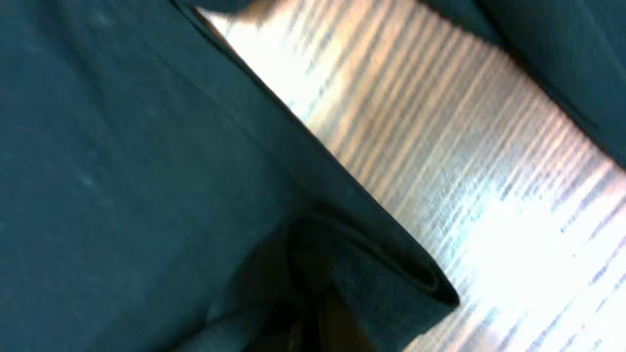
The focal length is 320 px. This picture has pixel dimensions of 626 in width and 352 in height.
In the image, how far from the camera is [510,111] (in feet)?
0.378

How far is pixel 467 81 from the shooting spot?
0.115 m

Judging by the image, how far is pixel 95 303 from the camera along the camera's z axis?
15.3cm

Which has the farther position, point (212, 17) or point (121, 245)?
point (121, 245)

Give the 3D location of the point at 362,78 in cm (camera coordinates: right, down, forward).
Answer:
(1.9, -3.6, 11.8)

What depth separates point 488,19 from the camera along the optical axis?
0.104 m

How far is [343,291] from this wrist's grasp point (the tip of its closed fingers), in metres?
0.042

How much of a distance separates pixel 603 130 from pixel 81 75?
0.637ft

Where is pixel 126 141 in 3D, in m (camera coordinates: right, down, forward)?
(-0.077, -0.014, 0.132)

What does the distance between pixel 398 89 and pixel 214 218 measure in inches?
3.60

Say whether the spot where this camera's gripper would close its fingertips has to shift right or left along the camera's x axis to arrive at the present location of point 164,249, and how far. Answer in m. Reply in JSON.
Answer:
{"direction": "left", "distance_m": 0.065}

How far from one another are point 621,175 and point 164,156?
0.176m

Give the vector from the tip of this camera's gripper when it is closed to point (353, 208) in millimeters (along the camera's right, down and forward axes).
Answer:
(18, -21, 32)

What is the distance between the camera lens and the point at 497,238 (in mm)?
125

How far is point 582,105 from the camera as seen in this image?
0.106 meters

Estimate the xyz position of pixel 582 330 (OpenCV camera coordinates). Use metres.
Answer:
(0.112, 0.064, 0.129)

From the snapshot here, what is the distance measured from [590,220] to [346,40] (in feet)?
0.377

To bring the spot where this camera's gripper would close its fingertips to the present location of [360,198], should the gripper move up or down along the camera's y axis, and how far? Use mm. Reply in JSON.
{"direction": "up", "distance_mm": 26}

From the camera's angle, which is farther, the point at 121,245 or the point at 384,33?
the point at 121,245

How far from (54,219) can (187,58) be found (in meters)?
0.100

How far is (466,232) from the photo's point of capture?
126 millimetres

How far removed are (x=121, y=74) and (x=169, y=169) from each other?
41 millimetres

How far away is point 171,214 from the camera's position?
13.8 cm

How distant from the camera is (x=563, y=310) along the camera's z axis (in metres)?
0.128
